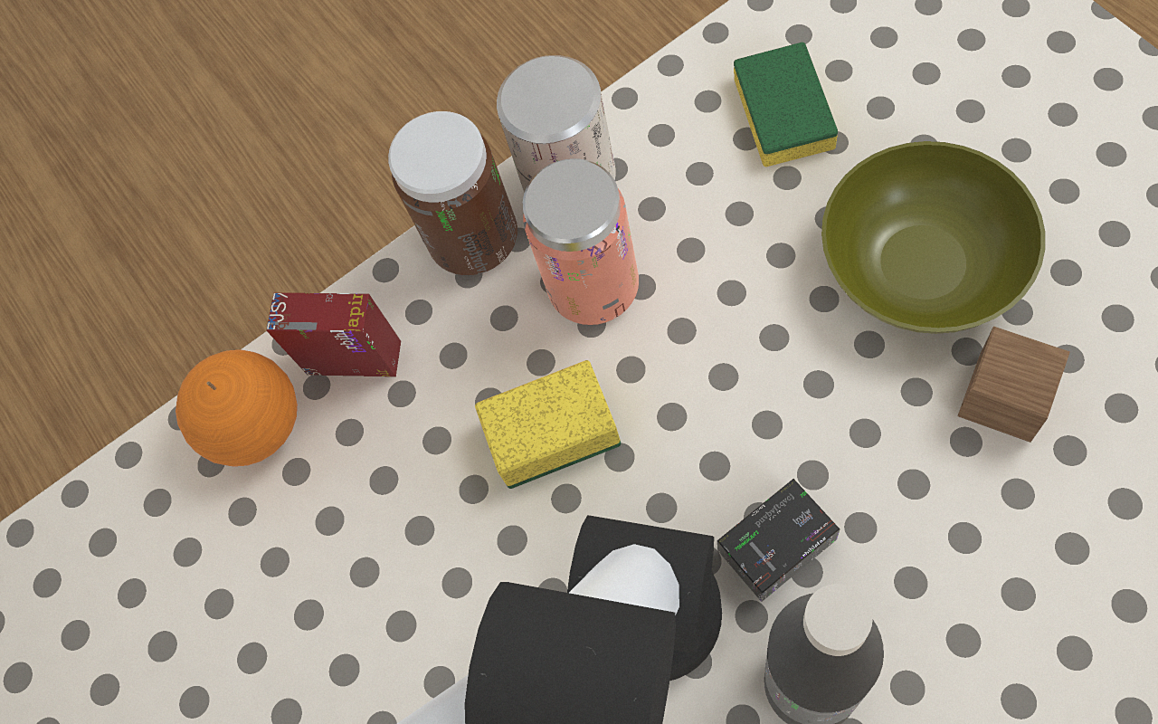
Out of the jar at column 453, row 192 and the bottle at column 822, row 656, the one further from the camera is the jar.
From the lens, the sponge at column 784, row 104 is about 875mm away.
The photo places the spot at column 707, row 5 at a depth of 2056mm.
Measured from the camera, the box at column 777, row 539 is 742mm away.
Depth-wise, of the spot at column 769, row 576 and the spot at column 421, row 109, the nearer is the spot at column 769, row 576.
